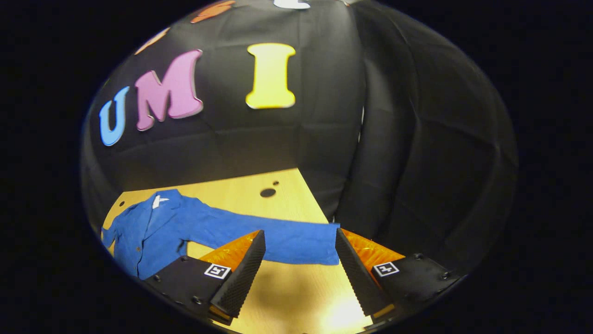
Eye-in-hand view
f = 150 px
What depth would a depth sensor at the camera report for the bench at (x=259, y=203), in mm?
444
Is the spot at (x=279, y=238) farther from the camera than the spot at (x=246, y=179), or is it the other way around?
spot at (x=246, y=179)
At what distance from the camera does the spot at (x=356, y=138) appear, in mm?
663
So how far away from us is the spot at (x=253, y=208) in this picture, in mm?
418
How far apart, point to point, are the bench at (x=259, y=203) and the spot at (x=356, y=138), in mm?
545
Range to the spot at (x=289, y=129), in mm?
552
